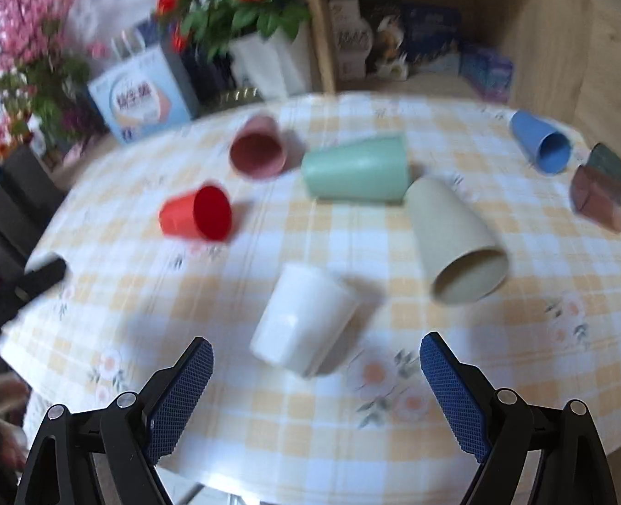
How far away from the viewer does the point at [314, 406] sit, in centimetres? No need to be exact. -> Approximately 19 cm.
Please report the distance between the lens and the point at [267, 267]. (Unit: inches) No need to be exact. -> Roughly 11 in.
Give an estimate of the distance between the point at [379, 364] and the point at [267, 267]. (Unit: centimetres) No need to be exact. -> Approximately 14 cm.
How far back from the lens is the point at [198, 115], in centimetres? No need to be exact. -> I'd estimate 64 cm.
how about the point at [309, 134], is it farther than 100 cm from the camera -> No
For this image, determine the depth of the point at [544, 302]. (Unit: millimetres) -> It's 197 mm away.
